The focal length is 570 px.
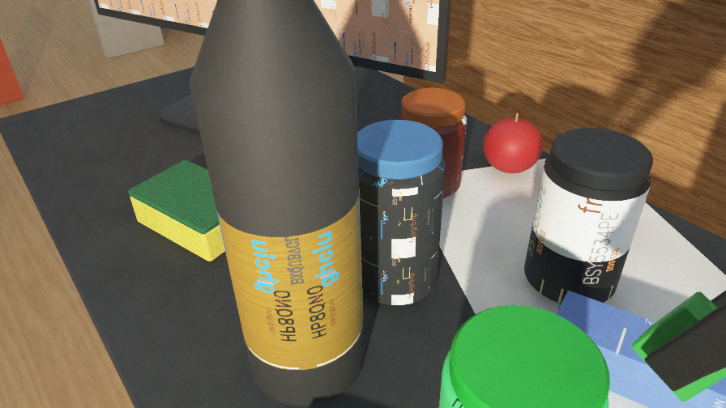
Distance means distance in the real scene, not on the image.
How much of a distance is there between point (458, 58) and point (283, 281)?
33.48 inches

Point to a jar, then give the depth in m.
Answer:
[587, 213], 0.415 m

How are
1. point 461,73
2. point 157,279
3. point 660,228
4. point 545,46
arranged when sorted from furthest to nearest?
point 461,73 > point 545,46 > point 660,228 > point 157,279

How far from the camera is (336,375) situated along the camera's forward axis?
0.396 meters

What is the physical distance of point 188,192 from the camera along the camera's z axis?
0.558 m

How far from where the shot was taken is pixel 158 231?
0.564m

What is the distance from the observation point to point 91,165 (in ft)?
2.229

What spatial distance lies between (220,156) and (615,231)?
0.295 m

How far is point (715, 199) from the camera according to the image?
0.783m

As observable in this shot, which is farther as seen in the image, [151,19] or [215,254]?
[151,19]

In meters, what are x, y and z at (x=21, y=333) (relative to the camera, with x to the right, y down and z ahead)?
(-0.771, 0.294, 1.278)

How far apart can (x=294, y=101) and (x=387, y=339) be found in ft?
0.806

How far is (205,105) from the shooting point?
28.0 cm

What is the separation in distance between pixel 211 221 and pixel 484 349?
0.309m

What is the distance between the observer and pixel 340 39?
644mm

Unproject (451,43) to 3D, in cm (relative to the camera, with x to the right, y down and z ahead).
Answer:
(17.0, -30.8, 108.4)

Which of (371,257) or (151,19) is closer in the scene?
(371,257)

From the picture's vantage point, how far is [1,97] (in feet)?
7.382

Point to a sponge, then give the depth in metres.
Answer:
(181, 208), 0.536 metres
